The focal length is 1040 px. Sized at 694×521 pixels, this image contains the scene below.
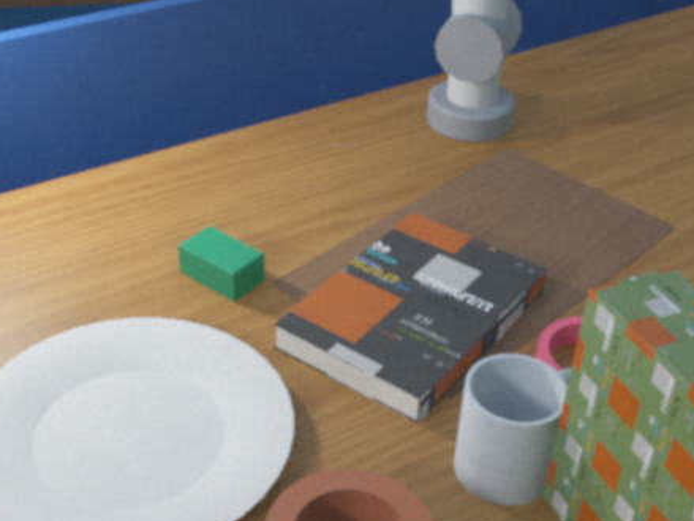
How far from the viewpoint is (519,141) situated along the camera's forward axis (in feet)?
3.969

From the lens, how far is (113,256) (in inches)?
39.59

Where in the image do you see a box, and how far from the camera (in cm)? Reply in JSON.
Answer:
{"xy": [686, 461], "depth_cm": 61.1}

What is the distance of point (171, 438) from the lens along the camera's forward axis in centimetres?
81.2

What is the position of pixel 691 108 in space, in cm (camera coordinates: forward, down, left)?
(128.8, -18.7, -42.2)

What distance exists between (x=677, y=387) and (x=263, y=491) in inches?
12.17

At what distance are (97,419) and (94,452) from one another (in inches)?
1.40

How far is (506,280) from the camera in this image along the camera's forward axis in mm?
952

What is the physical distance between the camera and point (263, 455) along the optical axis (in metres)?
0.789

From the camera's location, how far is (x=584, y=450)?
71.4 centimetres

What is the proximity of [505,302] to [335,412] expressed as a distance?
0.190m

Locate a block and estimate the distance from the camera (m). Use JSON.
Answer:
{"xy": [222, 262], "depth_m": 0.948}

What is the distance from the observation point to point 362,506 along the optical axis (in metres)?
0.729

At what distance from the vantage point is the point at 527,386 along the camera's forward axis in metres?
0.795

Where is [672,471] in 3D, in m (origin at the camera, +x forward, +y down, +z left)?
(0.626, 0.126, -0.195)
